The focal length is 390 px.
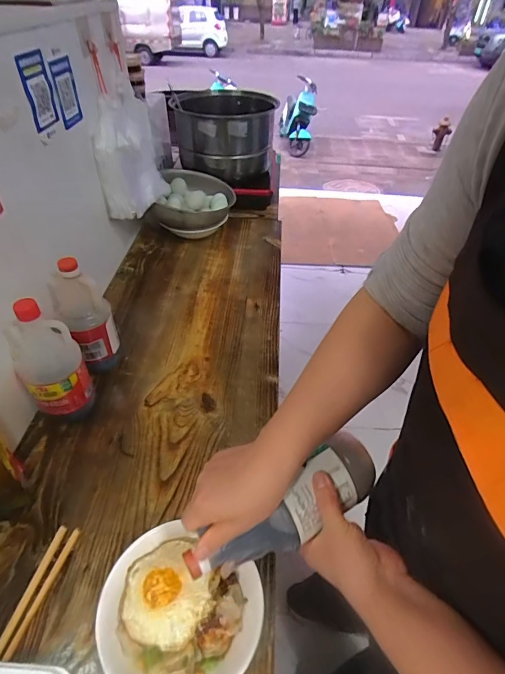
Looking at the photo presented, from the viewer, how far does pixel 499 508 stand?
0.652ft

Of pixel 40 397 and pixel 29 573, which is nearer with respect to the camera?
pixel 29 573

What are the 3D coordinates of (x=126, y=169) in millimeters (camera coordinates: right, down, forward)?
(-272, -363, 843)

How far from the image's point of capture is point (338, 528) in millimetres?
355

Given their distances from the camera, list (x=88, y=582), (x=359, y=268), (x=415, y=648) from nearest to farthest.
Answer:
1. (x=415, y=648)
2. (x=88, y=582)
3. (x=359, y=268)

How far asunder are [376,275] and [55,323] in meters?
0.419

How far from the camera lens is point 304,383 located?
37.2cm

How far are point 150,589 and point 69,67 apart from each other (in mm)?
805

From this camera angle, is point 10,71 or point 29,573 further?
point 10,71

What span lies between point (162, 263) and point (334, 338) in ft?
2.157

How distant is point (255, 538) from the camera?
1.214ft

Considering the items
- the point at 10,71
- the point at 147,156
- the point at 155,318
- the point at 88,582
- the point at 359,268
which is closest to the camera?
the point at 88,582

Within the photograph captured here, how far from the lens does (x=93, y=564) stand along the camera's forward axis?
46.3 centimetres

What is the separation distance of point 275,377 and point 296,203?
2137 mm

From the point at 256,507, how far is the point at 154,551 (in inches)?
6.77

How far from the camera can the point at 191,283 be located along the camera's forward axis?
884 mm

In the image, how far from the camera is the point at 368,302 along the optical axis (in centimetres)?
38.4

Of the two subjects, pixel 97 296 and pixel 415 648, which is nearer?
pixel 415 648

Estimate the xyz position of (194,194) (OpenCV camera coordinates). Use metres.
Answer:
(-0.154, -0.379, 1.041)

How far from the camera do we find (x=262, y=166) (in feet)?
3.758

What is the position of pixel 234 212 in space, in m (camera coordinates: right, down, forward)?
(-0.052, -0.350, 1.101)

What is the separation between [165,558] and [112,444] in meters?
0.213

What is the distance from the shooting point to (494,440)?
8.06 inches
